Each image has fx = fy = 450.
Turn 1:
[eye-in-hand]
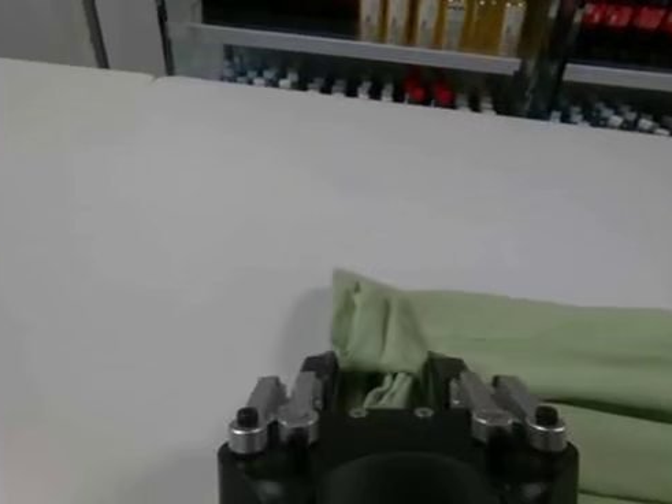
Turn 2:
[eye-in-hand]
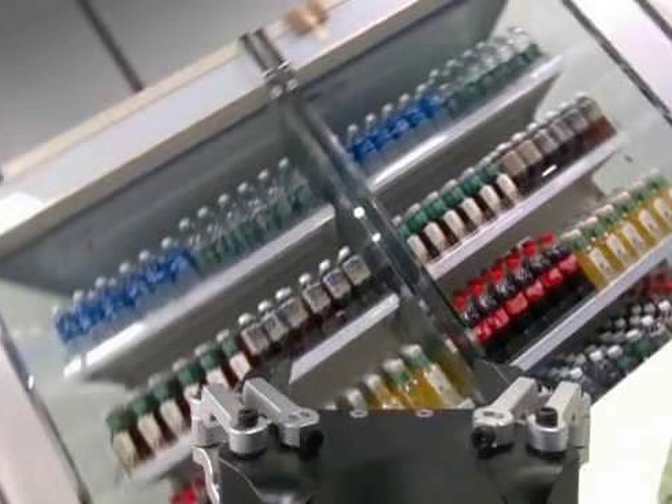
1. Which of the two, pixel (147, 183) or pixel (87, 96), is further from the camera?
pixel (87, 96)
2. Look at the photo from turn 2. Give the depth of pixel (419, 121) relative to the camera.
149.9 cm
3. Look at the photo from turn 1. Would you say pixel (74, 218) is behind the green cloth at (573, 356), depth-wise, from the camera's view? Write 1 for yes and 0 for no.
1
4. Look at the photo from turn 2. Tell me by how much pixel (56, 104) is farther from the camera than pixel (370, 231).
84.5 cm
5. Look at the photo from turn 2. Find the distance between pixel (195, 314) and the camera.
139.6 cm
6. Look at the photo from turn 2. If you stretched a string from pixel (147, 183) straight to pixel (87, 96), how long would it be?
116.1 cm
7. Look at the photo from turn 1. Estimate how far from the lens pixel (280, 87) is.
128.4 cm
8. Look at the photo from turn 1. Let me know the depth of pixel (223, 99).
56.0 cm
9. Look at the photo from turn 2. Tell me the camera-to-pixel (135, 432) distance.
123.4 cm
